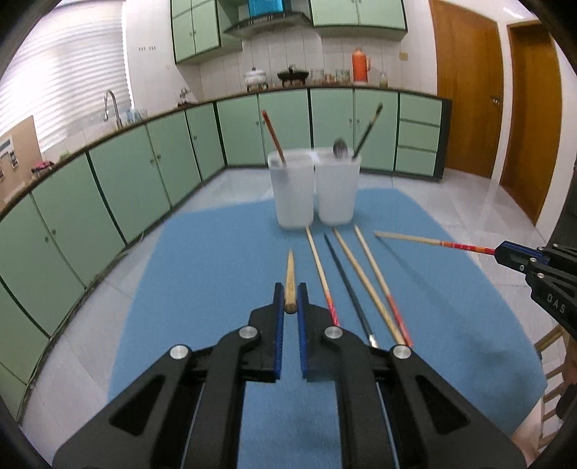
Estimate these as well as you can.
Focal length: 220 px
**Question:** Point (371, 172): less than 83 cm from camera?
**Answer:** Nope

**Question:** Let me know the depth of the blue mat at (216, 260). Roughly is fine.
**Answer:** About 35 cm

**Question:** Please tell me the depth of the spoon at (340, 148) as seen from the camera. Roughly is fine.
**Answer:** About 36 cm

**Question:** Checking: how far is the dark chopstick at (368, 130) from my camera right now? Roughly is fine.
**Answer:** About 32 cm

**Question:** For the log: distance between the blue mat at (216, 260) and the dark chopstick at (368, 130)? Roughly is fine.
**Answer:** About 33 cm

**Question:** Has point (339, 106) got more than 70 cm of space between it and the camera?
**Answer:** Yep

